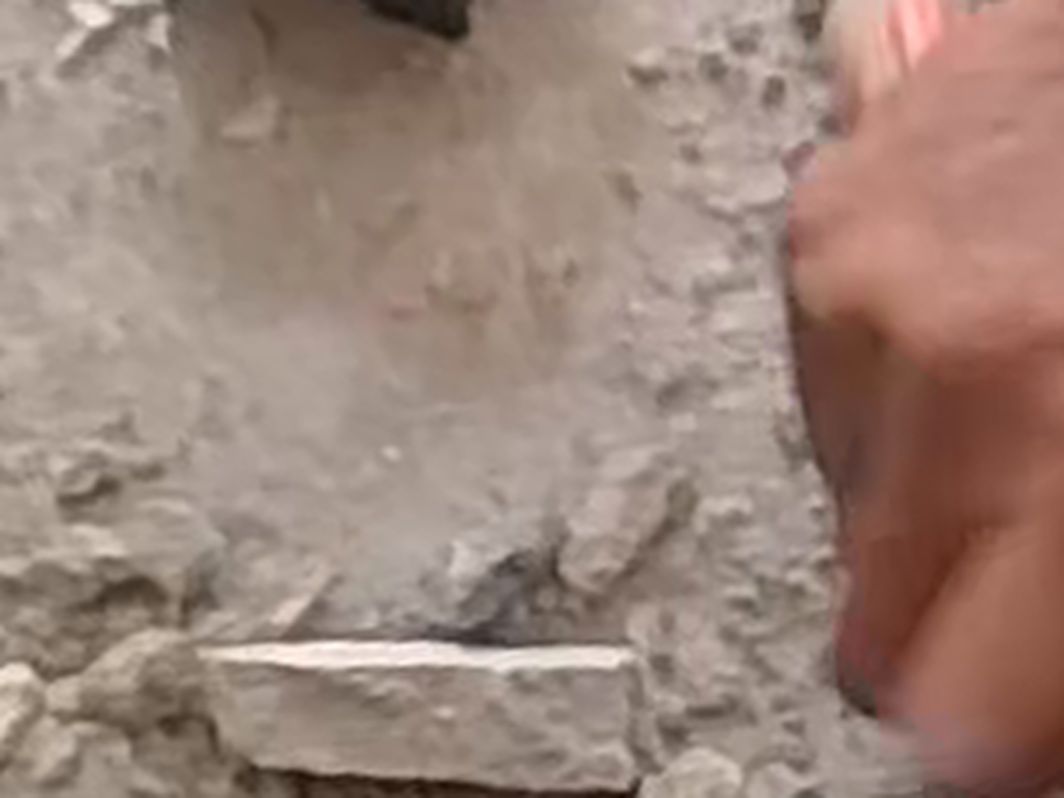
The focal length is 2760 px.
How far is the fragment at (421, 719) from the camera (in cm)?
56.8
